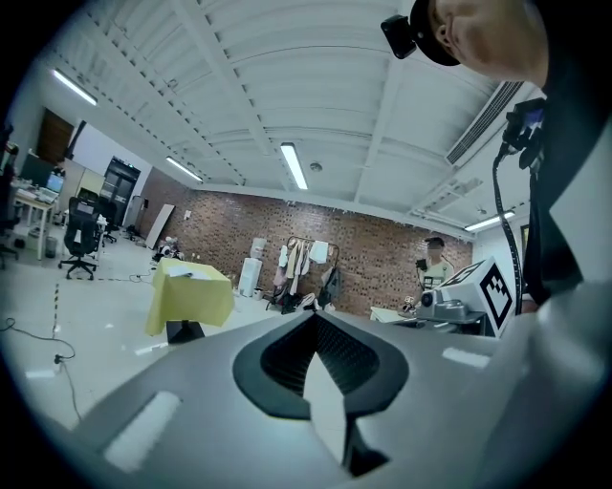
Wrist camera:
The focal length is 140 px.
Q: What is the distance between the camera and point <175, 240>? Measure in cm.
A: about 382.6 cm
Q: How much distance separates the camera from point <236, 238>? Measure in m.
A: about 3.573 m
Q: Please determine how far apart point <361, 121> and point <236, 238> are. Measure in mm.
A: about 3650 mm
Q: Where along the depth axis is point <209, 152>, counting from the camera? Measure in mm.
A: about 2526 mm
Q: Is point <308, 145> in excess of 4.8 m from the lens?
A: no
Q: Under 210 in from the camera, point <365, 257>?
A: yes
